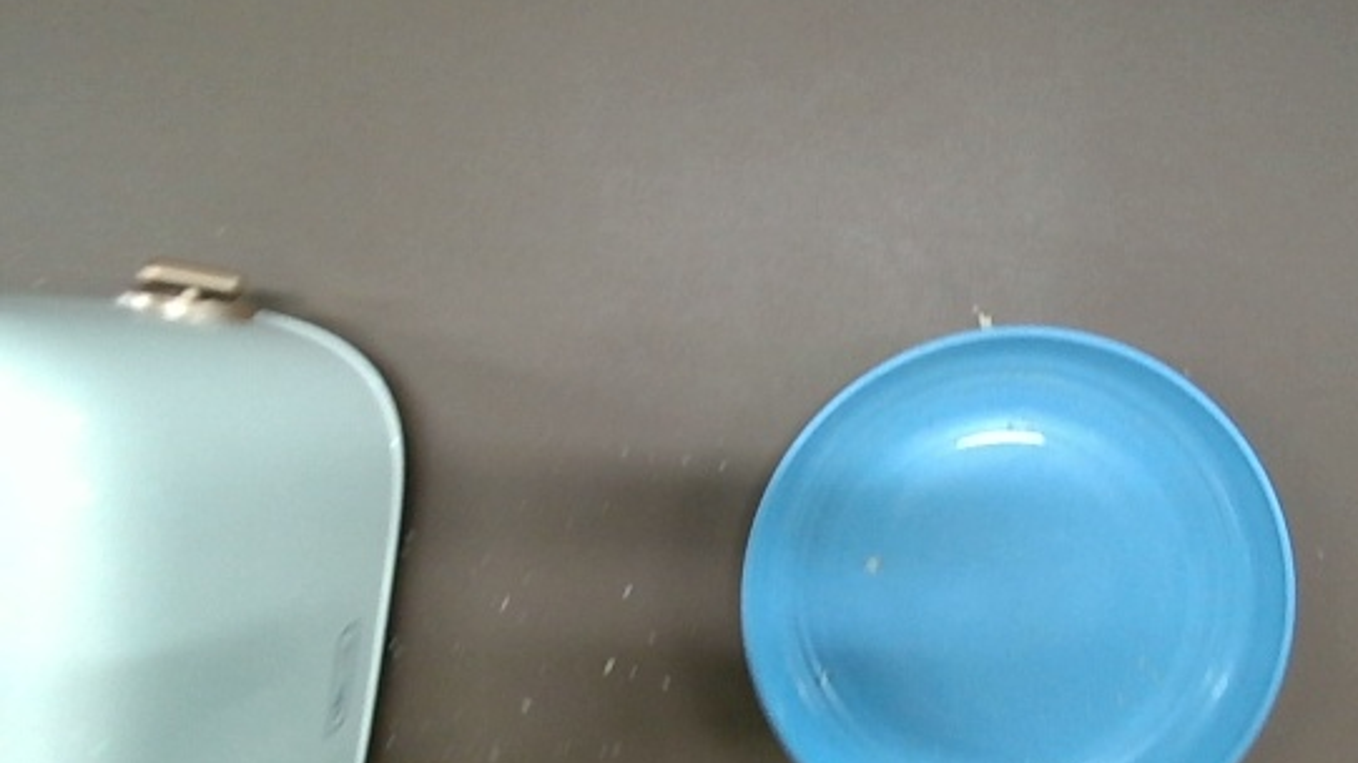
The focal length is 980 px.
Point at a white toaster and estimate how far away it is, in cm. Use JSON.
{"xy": [179, 621], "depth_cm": 23.8}
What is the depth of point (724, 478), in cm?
37.1
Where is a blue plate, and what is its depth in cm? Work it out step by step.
Position in the image: (1020, 593)
Edge pixels: (749, 660), (1289, 531)
Span in pixels = √((1289 - 749)² + (660 - 531)²) = 555 px
Physical span ≈ 19.8 cm
Distance = focal length × physical span / span in pixels = 980 × 19.8 / 555 = 35.0 cm
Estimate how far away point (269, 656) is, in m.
0.281
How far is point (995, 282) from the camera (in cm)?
36.6
